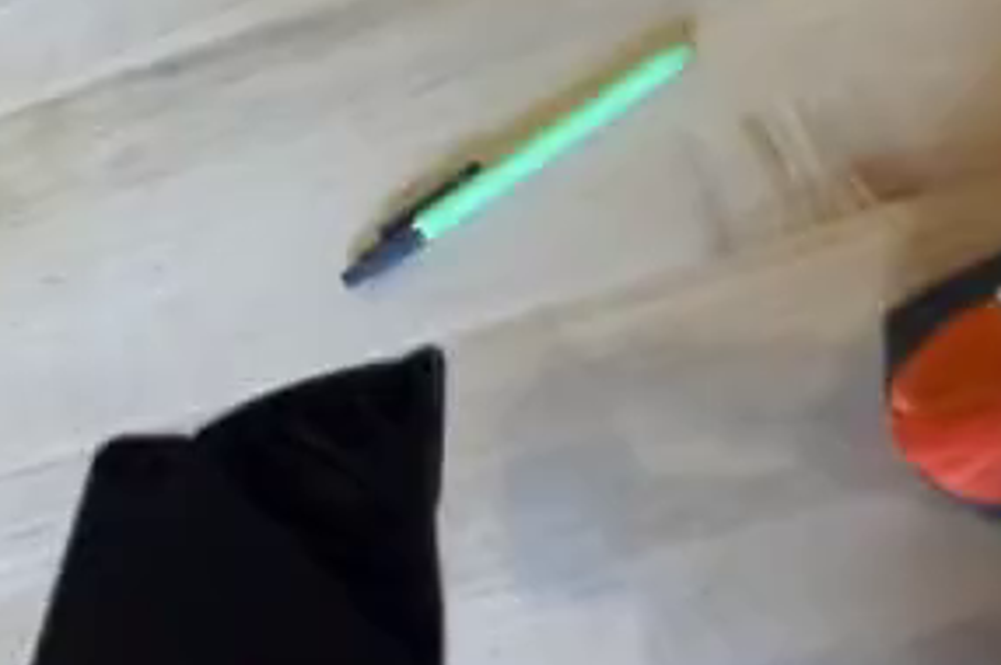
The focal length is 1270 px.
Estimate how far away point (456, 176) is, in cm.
46.1
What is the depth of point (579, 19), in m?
0.466
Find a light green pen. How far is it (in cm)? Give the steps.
Pixel: (477, 187)
Edge pixels: (344, 274), (688, 45)
Apparent size = sqrt((688 - 344)^2 + (274 - 45)^2) = 413 px
Physical size ≈ 14.7 cm
Depth = focal length * physical size / apparent size = 1270 * 14.7 / 413 = 45.2 cm
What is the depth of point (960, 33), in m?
0.434
